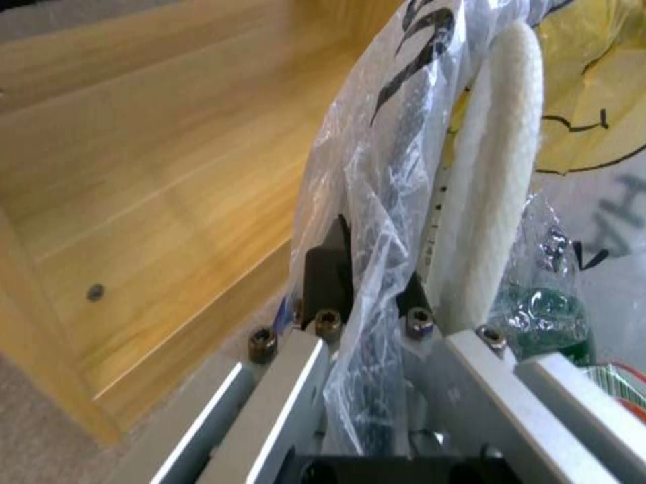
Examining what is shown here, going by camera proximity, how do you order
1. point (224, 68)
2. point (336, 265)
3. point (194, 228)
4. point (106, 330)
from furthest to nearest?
1. point (224, 68)
2. point (194, 228)
3. point (106, 330)
4. point (336, 265)

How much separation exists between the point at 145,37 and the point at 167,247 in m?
0.300

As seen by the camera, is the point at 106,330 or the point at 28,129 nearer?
the point at 106,330

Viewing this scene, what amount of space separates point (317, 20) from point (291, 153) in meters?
0.297

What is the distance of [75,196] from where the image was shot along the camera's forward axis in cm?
34.2

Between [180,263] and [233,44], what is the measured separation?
0.328 meters

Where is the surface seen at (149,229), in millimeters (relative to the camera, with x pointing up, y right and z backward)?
(12, -180, -343)

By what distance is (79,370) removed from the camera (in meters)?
0.265

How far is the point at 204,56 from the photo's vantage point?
50.4 centimetres

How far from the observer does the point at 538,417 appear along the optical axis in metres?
0.069

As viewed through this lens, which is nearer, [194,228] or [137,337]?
[137,337]

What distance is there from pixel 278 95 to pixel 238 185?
0.514 feet

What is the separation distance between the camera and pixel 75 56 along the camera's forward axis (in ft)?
1.445

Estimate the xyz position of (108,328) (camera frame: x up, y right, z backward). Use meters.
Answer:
(-0.056, -0.189, -0.288)

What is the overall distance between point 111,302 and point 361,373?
11.30 inches

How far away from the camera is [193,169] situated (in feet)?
1.295

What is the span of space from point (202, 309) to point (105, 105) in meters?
0.256

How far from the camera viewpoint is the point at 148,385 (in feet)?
1.032

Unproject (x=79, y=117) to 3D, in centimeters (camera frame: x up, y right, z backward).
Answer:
(11.6, -29.3, -39.3)

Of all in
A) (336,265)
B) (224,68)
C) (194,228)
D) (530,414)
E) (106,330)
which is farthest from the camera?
(224,68)

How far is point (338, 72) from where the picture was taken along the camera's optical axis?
56.2 centimetres

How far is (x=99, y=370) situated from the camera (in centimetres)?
27.2

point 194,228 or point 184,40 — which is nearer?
point 194,228
